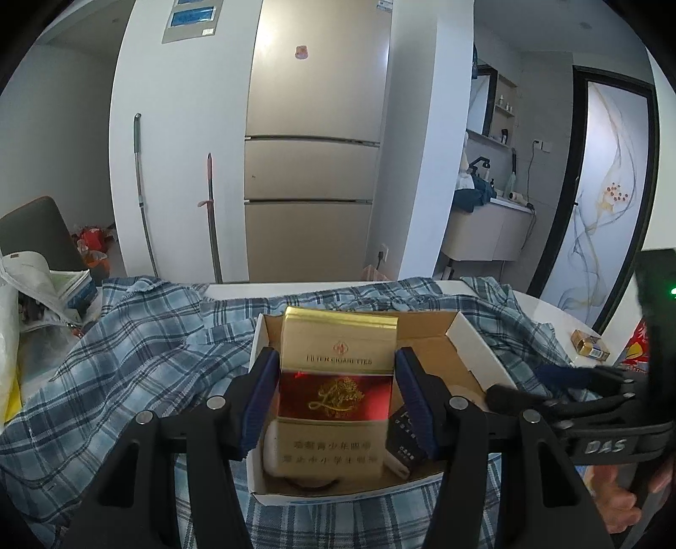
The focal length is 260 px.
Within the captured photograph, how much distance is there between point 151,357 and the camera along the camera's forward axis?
206 mm

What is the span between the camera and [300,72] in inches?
27.12

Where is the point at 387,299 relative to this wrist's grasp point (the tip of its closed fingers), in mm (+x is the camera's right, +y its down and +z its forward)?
(70, -15, 233)

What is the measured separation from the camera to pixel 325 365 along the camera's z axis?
0.111 m

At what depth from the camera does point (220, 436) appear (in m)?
0.060

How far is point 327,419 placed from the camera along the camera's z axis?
0.100 m

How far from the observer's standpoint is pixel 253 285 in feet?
1.258

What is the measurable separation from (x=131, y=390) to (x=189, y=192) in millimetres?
1384

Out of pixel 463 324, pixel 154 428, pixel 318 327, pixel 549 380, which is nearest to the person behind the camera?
pixel 154 428

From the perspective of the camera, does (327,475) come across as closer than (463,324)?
Yes

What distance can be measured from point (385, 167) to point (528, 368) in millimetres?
1394

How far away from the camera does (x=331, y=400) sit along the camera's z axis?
0.342 ft

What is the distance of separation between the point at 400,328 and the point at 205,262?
1495 millimetres

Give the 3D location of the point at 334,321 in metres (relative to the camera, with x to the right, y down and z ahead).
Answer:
(-0.002, 0.017, 0.122)

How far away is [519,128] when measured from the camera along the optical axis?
1437 mm

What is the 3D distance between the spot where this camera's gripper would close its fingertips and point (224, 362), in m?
0.157

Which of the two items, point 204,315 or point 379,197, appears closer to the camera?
point 204,315

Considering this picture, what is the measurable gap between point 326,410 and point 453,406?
0.054 m

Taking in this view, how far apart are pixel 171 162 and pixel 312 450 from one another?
1550 millimetres

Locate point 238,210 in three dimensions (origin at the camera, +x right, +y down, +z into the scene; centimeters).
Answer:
(-56.0, -42.0, 133.8)

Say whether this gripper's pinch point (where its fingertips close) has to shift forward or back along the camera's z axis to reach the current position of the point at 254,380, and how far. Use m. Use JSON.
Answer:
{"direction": "back", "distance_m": 0.044}

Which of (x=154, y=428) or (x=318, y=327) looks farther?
(x=318, y=327)

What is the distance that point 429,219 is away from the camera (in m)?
1.240

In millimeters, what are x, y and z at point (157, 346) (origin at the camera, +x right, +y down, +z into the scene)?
(-190, 65, 219)

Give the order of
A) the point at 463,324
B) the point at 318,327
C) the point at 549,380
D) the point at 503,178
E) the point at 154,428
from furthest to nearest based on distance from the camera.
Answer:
the point at 503,178
the point at 463,324
the point at 549,380
the point at 318,327
the point at 154,428

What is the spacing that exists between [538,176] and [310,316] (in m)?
2.167

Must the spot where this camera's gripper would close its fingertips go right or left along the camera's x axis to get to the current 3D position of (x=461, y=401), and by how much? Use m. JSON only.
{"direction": "right", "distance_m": 0.040}
